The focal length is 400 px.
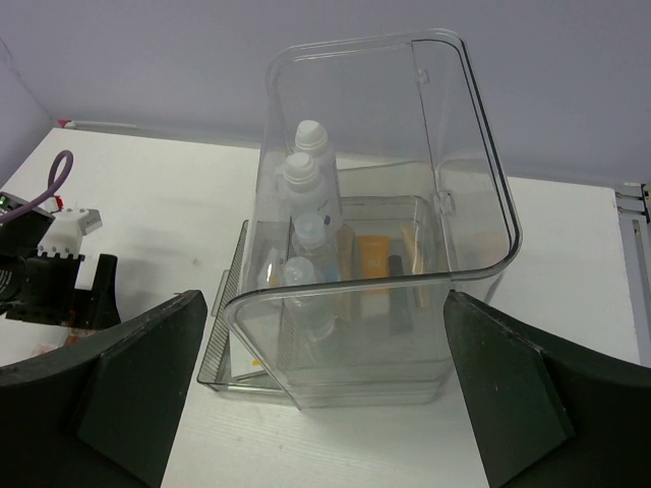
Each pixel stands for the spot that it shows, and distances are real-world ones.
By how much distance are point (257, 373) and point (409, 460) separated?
0.21m

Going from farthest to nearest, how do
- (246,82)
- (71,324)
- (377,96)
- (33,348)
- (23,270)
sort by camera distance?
1. (246,82)
2. (33,348)
3. (71,324)
4. (23,270)
5. (377,96)

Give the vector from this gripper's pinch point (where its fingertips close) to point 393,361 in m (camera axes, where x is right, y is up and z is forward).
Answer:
(0.060, -0.080, 0.190)

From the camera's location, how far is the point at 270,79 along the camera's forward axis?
382 mm

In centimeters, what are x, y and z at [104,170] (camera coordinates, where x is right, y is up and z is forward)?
(-42.8, 14.2, 78.1)

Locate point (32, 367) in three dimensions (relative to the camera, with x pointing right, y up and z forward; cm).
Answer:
(-5.6, -2.4, 7.7)

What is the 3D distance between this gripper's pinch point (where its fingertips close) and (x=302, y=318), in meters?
0.11

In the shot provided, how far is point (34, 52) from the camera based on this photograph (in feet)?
2.48

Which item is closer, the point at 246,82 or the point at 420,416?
the point at 420,416

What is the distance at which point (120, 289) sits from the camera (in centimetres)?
62.3

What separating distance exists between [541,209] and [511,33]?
259 mm

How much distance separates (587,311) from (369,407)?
1.014ft

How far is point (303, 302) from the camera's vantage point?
236 millimetres

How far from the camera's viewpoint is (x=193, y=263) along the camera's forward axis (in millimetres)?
632

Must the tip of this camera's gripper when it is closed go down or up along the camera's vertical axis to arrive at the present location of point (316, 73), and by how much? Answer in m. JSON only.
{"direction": "up", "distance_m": 0.178}

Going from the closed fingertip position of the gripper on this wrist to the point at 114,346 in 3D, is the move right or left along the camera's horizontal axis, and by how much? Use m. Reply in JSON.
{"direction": "left", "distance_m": 0.047}

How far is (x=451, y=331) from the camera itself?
14.1 cm

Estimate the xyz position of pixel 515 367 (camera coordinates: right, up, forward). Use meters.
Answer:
(0.045, -0.029, 0.092)

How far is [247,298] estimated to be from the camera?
233 millimetres

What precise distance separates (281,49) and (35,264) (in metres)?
0.45

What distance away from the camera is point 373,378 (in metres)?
0.38

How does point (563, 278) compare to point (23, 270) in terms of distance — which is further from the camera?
point (563, 278)

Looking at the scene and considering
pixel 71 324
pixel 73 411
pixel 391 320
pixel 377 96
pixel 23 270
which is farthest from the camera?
pixel 71 324

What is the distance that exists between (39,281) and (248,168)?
1.245 ft

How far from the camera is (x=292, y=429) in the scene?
0.48 m

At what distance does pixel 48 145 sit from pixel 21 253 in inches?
20.54

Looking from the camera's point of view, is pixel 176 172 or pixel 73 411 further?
pixel 176 172
